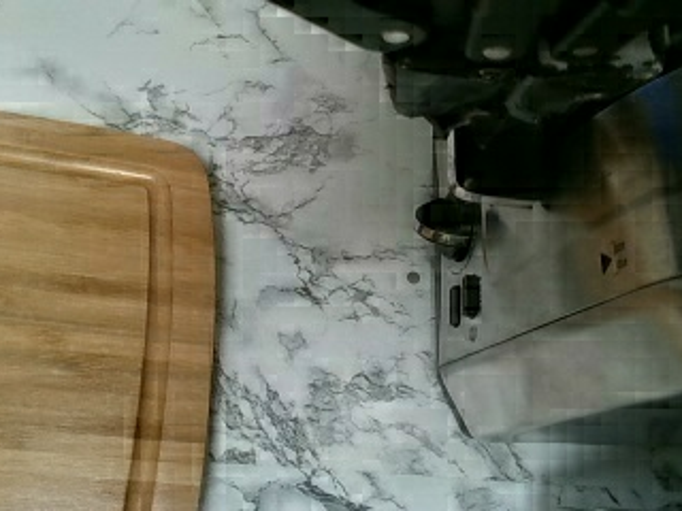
Estimate the camera's range to the surface at 359,260. Measure in centimetres. Answer in JSON.
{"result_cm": 30.3}
The surface at 307,411 and the surface at 286,235: distance (centimetres)? Answer in JSON.
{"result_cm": 7.9}
Measure how far the surface at 69,196 and the surface at 158,243 are from each other. Measure in centimetres. Answer in JSON.
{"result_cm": 4.0}
